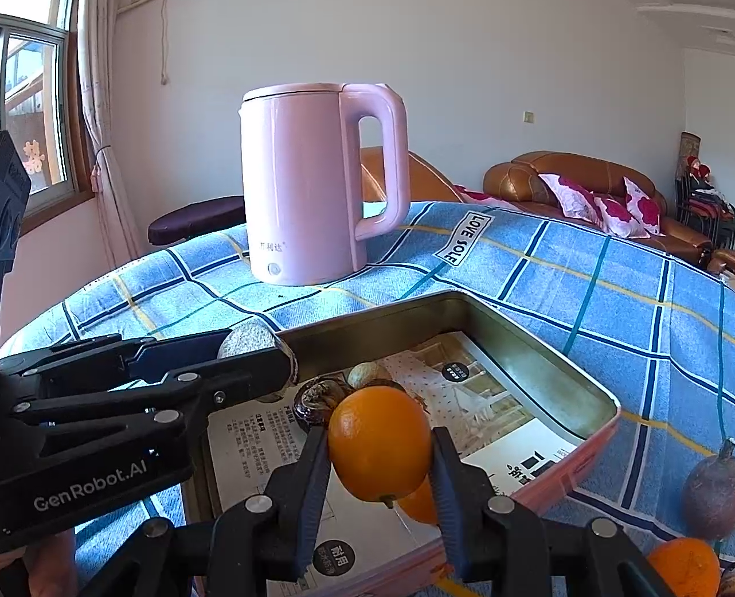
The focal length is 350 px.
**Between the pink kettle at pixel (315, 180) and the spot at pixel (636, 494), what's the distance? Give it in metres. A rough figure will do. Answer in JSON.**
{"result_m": 0.36}

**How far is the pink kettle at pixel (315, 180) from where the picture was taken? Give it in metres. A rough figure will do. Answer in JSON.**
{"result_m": 0.34}

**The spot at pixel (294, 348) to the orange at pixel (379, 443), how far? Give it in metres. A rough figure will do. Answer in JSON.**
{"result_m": 0.13}

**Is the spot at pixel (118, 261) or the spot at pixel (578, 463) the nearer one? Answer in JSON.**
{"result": "spot at pixel (578, 463)"}

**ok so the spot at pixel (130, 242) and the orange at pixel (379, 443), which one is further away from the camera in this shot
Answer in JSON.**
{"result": "spot at pixel (130, 242)"}

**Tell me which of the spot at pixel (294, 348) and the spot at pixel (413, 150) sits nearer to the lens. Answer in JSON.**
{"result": "spot at pixel (294, 348)"}

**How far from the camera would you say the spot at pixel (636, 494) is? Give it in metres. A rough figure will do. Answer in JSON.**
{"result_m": 0.13}

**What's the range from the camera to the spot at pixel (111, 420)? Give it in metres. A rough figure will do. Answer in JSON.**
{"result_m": 0.07}

